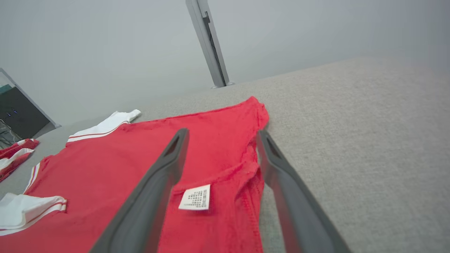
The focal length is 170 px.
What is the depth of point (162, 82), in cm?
71.5
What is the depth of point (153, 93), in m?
0.756
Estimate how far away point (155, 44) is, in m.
0.621
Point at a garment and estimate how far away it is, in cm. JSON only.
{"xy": [116, 165], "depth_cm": 25.6}
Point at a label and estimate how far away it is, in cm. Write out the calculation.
Pixel: (195, 197)
Opposite edges: (182, 196), (209, 197)
Size in pixels = √((209 - 182)² + (197 - 196)²) = 27 px
Actual size ≈ 2.6 cm
Distance from the camera = focal length · actual size / size in pixels = 170 · 2.6 / 27 = 16.4 cm
